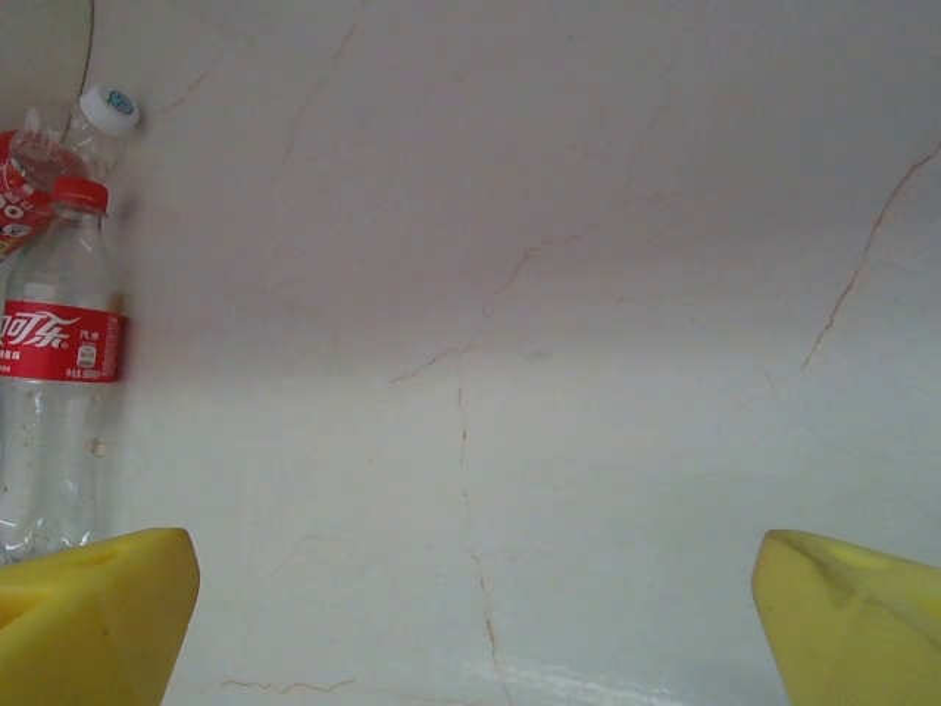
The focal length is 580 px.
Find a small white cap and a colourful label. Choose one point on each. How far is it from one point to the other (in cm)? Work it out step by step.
Small white cap: at (106, 106), depth ≈ 37.3 cm
Colourful label: at (50, 341), depth ≈ 34.2 cm
Gap across the image ≈ 15.5 cm
Depth gap = 37.3 − 34.2 = 3.1 cm
Total distance = √(gap across the image² + depth gap²) = √(15.5² + 3.1²) = 15.8 cm
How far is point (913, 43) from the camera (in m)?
0.163
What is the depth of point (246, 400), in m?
0.309
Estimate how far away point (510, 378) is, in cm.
22.3
